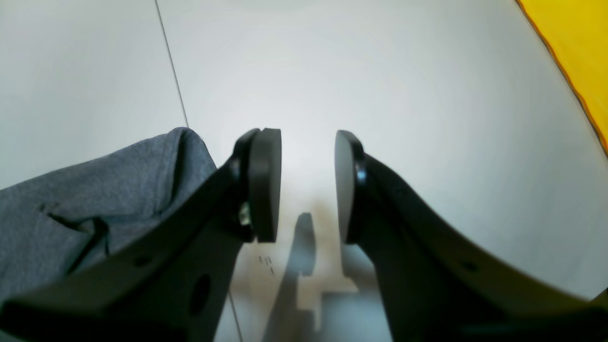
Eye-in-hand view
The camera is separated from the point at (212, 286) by 7.6 centimetres.
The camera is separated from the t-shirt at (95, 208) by 19.0 centimetres.
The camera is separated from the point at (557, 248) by 21.6 centimetres.
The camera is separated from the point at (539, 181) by 22.8 centimetres.
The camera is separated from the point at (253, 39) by 25.6 centimetres.
